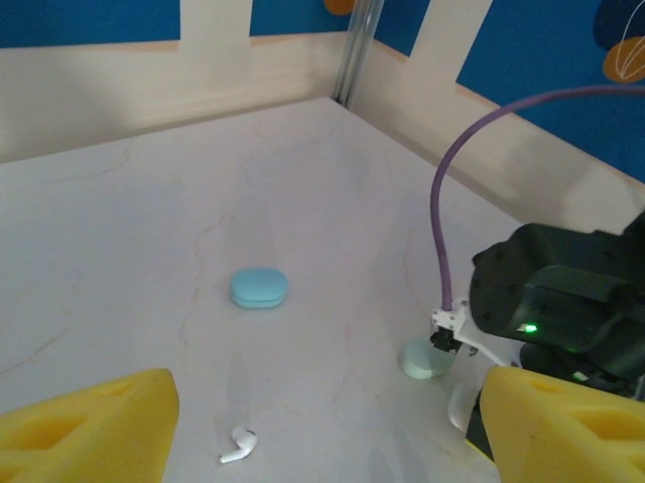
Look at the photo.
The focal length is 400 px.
lens-to-pale blue charging case distance: 0.41m.
the pale blue charging case - width: 0.06m.
